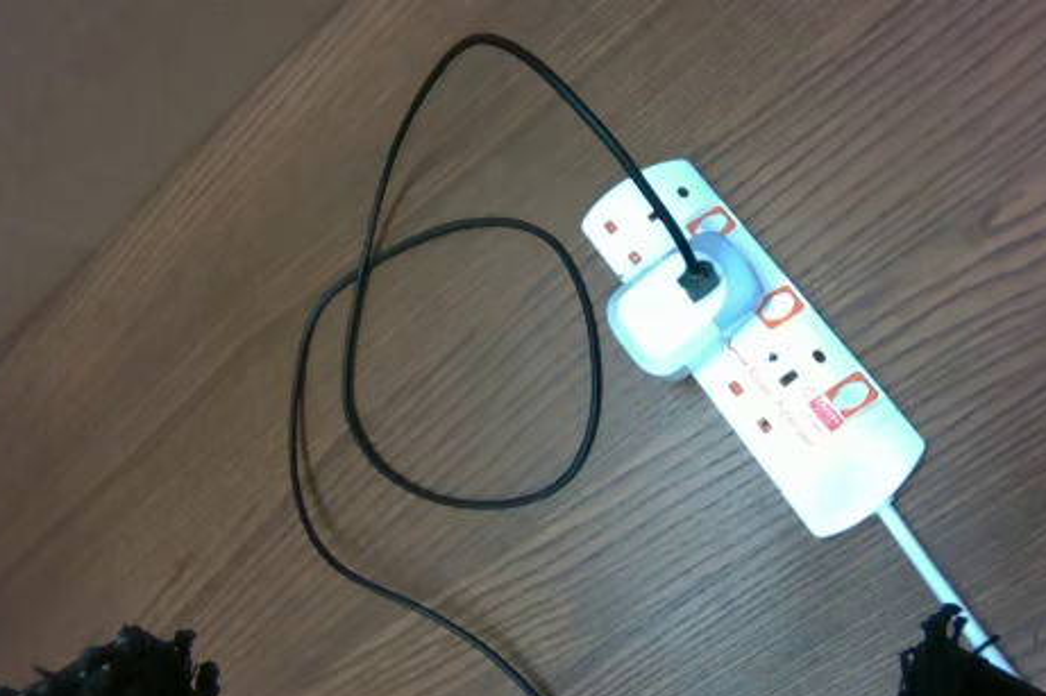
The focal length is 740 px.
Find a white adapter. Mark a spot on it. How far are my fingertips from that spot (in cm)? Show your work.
Where the fingertips would meet: at (547, 674), depth ≈ 9.5 cm
White adapter: at (734, 329), depth ≈ 34.7 cm
Ahead = object depth − fingertip depth = 34.7 − 9.5 = 25.2 cm
Right of the fingertips ≈ 8.7 cm
Down from the fingertips ≈ -7.0 cm
Total distance = √(ahead² + right² + down²) = √(25.2² + 8.7² + (-7.0)²) = 27.6 cm
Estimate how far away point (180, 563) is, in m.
0.511
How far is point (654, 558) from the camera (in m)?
0.390
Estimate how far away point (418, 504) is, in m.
0.446
